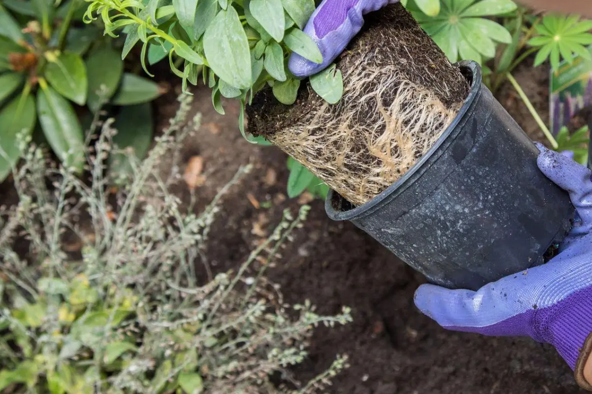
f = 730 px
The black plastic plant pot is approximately 0.167 m in width.
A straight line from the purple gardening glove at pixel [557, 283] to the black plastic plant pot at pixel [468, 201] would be 0.103 m long.
